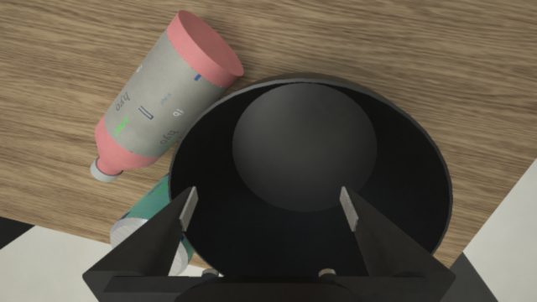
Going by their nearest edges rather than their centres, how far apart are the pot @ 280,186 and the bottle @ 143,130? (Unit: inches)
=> 0.4
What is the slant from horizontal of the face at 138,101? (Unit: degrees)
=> 15
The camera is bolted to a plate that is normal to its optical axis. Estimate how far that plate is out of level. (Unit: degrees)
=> 28
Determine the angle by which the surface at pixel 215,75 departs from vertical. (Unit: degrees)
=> 50
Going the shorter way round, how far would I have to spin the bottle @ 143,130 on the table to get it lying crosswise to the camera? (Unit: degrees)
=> 42
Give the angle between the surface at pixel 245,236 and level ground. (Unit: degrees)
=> 81
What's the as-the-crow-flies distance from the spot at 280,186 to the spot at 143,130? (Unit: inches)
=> 6.1
